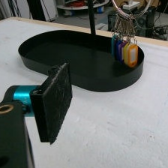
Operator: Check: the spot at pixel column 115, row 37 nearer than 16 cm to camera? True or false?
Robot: false
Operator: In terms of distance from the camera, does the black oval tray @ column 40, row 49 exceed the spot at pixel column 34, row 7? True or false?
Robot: false
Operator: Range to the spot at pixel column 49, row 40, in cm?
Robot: 46.7 cm
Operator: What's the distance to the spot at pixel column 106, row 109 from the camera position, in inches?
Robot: 9.9 in
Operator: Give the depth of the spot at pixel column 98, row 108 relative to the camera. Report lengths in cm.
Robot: 25.7 cm
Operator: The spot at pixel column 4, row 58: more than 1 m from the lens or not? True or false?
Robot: false
